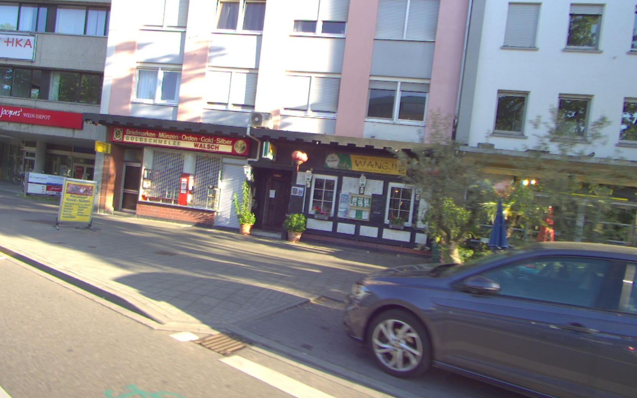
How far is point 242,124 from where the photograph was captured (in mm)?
14966

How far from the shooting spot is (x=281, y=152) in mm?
14620

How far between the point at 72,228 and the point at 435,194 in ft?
34.2

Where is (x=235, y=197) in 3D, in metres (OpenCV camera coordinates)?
(-3.14, -0.06, 14.23)

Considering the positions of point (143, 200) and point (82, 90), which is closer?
point (143, 200)

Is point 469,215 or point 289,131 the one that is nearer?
point 469,215

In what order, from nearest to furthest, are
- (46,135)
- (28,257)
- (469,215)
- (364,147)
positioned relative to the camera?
(469,215) < (28,257) < (364,147) < (46,135)

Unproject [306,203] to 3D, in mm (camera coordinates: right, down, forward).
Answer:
(-488, 162, 14371)

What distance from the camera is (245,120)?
49.1 feet

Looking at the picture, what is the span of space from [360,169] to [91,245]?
8.97 m

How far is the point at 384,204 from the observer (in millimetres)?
13931

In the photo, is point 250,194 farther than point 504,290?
Yes

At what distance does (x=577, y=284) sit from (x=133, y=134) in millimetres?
15803

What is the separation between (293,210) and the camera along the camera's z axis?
14.4m

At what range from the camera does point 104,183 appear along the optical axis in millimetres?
15760

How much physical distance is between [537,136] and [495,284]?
9.49ft

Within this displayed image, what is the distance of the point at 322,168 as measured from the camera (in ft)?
47.0

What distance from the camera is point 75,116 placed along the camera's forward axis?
2222cm

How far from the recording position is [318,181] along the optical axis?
16.7m

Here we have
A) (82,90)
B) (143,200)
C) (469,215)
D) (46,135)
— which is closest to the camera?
(469,215)

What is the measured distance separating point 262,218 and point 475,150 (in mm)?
8427

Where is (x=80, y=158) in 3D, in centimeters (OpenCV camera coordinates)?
(-1843, -300, 2887)

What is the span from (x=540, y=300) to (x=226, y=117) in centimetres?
1379
